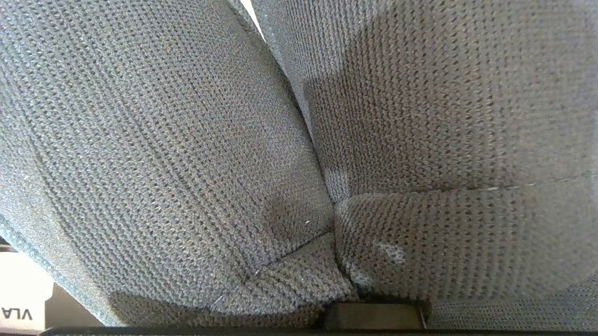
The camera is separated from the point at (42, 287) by 33 cm.
